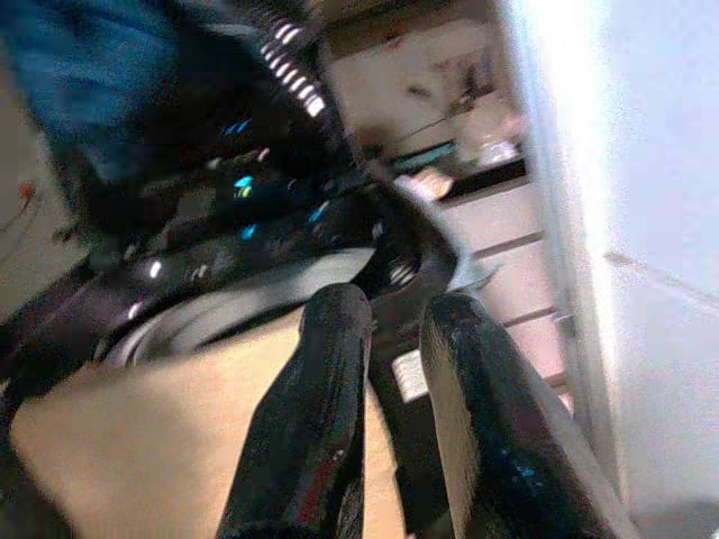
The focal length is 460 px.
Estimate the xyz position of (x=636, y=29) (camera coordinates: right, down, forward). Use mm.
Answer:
(140, -118, 230)

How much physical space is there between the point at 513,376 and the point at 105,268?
2.001ft

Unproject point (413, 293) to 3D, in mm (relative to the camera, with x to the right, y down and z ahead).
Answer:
(51, 29, 429)

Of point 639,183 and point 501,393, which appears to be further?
point 639,183

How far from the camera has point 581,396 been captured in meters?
0.412

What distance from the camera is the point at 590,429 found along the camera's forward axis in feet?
1.390

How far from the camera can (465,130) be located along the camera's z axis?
3.613ft

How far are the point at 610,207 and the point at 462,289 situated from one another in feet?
0.510

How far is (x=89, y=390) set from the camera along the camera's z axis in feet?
1.453

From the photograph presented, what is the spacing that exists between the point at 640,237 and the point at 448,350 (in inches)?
10.29

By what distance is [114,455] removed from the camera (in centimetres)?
44.5

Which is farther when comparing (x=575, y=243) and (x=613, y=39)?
(x=575, y=243)

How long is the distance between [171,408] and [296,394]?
1.418 feet

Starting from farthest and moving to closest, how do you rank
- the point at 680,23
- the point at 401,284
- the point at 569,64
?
the point at 401,284 > the point at 569,64 > the point at 680,23

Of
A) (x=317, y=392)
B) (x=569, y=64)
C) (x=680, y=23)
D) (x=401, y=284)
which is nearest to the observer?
(x=317, y=392)

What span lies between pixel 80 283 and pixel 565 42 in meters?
0.562

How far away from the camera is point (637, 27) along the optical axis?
22.9 centimetres

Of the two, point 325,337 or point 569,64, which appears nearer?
point 325,337

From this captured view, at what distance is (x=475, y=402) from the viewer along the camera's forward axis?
0.211 ft

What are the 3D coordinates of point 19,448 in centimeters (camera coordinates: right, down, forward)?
(-33.0, 18.1, 44.3)

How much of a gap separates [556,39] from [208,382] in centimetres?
40.4

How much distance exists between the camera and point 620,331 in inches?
13.58

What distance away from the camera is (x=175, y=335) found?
0.512m
